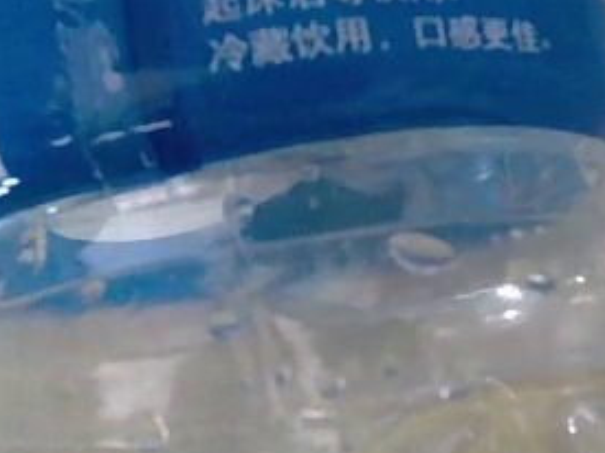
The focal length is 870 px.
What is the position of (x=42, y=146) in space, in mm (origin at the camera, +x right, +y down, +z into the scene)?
(-18, -6, 62)

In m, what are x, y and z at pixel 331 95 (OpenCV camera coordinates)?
(0.002, -0.009, 0.061)

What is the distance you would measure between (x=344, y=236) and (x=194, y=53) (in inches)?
0.67

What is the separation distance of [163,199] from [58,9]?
0.01 metres

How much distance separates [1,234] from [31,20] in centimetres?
1.6

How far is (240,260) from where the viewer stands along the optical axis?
0.215ft

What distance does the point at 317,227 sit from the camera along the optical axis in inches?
2.56

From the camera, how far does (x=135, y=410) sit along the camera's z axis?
6.9 cm

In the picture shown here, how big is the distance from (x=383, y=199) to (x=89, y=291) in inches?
0.94

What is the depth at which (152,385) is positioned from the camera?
6.9cm

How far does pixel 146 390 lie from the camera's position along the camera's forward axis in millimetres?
69

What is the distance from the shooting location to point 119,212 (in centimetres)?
6.4

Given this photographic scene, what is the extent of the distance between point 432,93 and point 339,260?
0.01m

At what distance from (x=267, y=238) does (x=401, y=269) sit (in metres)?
0.01

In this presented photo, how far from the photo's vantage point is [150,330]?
68 mm

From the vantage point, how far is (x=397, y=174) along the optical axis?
0.07m

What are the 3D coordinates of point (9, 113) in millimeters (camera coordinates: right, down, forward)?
(-21, -8, 64)

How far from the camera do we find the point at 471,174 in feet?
0.22
